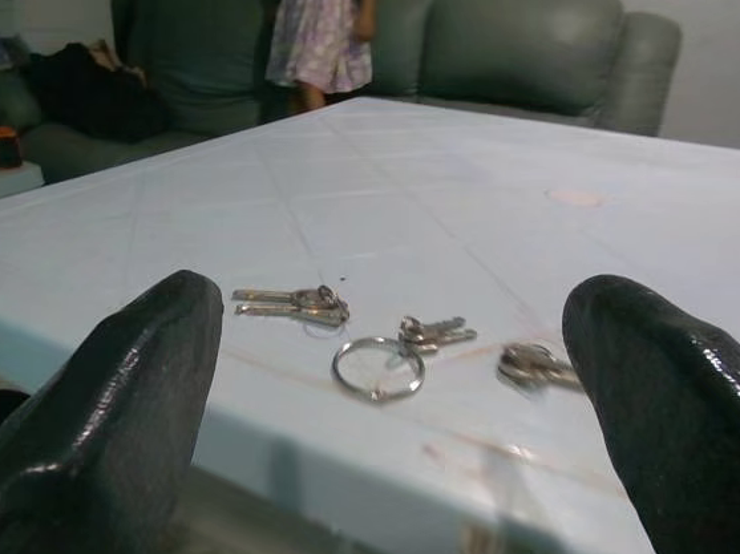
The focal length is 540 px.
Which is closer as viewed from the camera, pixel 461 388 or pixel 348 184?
pixel 461 388

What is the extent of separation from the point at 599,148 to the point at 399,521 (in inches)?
26.36

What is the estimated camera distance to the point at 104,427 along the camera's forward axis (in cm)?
5.9

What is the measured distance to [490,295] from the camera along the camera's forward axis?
0.320m

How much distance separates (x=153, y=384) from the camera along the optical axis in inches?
2.71

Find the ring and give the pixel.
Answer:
(377, 367)

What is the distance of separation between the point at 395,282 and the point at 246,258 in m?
0.093

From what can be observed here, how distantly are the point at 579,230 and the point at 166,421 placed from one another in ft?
1.363

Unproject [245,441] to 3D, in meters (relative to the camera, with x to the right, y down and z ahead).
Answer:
(-0.049, 0.064, 0.210)

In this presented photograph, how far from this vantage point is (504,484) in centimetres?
19.8

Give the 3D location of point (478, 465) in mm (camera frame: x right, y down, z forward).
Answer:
(40, 70, 204)

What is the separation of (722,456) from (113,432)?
0.229ft

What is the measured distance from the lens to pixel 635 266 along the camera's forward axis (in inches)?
14.95

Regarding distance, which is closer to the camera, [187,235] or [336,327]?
[336,327]

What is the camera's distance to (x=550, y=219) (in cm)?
45.3

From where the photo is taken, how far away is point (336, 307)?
287 mm

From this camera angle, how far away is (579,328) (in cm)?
10.1

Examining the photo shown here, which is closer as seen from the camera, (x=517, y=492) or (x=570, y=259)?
(x=517, y=492)
